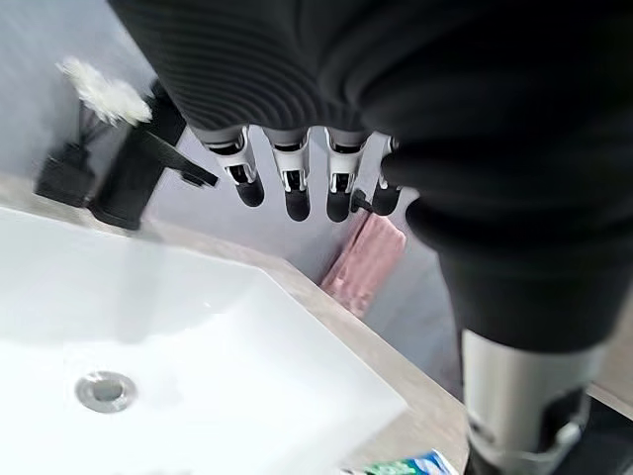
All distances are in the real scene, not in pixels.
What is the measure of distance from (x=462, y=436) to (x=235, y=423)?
0.276m

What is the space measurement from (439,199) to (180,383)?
413 mm

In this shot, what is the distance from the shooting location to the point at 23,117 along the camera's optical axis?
319mm

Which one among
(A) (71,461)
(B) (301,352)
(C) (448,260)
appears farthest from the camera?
(B) (301,352)

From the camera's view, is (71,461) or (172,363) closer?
(71,461)

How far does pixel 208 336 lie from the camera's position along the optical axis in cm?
46.3

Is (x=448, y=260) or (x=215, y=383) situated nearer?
(x=448, y=260)

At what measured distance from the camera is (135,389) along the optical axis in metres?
0.344

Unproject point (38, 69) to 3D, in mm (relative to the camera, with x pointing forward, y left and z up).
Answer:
(311, 286, 191)

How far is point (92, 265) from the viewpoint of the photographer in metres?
0.333

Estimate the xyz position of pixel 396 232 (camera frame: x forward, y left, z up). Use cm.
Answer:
(98.3, -24.2, 7.9)

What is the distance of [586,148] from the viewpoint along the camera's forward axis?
0.046 metres

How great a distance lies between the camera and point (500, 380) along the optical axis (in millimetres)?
74

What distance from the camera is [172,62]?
0.066 meters

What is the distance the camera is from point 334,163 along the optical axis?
0.155m

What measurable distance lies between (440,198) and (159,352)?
17.14 inches

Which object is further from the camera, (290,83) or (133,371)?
(133,371)

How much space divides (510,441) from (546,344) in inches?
1.42

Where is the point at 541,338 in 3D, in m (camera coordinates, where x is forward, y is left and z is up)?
(0.063, -0.045, -0.017)

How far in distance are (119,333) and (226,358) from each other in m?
0.139

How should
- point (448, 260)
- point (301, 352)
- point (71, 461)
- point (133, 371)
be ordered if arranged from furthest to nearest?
point (301, 352) → point (133, 371) → point (71, 461) → point (448, 260)

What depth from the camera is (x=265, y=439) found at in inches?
12.95

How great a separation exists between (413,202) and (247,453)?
1.076 ft
